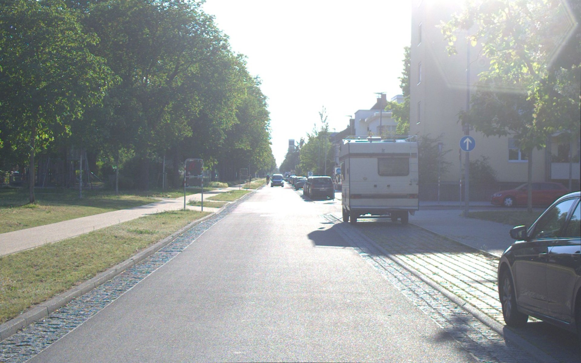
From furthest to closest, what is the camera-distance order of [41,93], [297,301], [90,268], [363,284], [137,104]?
[137,104]
[41,93]
[90,268]
[363,284]
[297,301]

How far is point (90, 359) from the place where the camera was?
873cm

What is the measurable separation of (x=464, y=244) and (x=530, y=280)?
14468mm

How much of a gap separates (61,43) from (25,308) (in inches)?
987

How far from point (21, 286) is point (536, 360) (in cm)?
758

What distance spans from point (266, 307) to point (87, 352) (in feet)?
11.4

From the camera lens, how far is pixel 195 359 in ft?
28.9

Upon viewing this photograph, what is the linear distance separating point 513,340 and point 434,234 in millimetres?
17828

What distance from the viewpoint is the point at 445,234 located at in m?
27.6

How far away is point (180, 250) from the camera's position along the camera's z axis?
2222 cm

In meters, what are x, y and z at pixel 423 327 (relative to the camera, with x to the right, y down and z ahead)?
(1.41, 1.55, 10.80)

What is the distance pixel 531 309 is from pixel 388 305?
277cm

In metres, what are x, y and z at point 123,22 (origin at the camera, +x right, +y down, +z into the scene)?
(-10.49, -9.80, 65.84)

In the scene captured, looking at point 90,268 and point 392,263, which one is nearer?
point 90,268

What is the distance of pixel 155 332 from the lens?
10356mm

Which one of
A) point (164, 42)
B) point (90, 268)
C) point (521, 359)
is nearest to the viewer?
point (521, 359)

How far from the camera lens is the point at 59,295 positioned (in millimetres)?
13168

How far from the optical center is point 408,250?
22784mm

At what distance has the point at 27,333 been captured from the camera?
10356 mm

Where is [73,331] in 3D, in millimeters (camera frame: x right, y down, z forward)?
(-2181, 1548, 10497)

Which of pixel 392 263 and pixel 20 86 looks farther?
pixel 20 86

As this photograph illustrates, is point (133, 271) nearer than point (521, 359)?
No

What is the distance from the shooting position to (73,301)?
1279cm
